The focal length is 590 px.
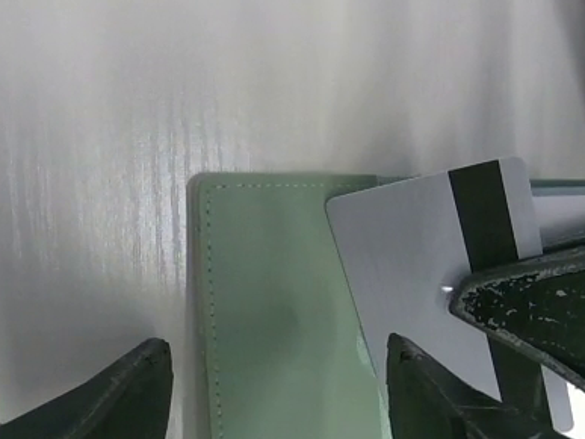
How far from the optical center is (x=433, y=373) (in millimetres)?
114

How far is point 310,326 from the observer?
0.172m

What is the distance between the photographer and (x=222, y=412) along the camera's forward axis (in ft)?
0.518

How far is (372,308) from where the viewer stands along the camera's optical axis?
0.565 feet

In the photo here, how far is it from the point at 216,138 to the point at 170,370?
60mm

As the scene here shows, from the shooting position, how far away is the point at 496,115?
0.694ft

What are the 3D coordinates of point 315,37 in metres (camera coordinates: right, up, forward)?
(0.006, 0.050, 0.168)

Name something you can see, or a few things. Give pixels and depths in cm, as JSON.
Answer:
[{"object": "card holder", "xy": [280, 410], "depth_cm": 16.7}, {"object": "striped credit card", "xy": [433, 238], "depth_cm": 16.4}]

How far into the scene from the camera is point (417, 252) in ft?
0.543

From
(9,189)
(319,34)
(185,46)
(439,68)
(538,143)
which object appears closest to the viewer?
(9,189)

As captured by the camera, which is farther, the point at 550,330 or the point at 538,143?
the point at 538,143

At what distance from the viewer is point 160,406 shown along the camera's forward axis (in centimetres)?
13.3

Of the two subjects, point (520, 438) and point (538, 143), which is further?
point (538, 143)

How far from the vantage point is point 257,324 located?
16.3 cm

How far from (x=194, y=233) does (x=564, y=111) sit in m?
0.159

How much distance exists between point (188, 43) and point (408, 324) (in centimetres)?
9.6

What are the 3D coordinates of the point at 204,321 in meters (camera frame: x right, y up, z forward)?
(-0.023, -0.027, 0.154)
